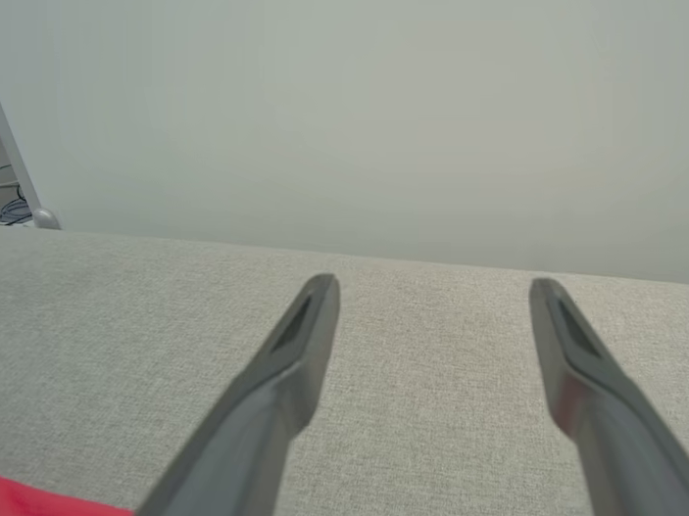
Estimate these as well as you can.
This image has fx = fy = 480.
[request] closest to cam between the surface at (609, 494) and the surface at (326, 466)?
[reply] The surface at (609, 494)
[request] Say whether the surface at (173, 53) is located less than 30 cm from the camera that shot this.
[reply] No
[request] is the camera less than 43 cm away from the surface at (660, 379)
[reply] Yes
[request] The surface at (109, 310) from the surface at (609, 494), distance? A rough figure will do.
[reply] Around 42 cm
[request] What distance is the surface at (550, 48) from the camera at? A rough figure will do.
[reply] Around 51 cm
